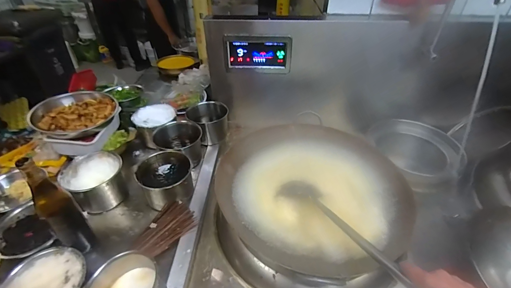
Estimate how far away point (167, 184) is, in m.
0.73
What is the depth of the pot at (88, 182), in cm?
78.8
